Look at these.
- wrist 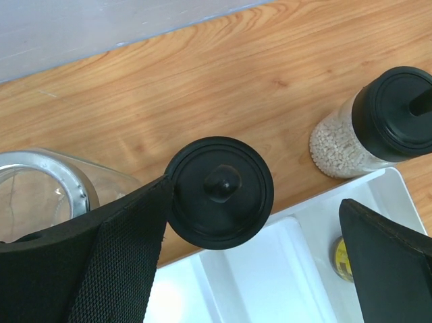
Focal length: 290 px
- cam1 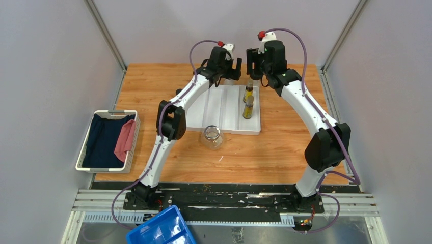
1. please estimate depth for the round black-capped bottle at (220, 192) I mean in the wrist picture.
The round black-capped bottle at (220, 192) sits about 120 mm away.
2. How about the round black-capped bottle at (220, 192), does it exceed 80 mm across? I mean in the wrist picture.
No.
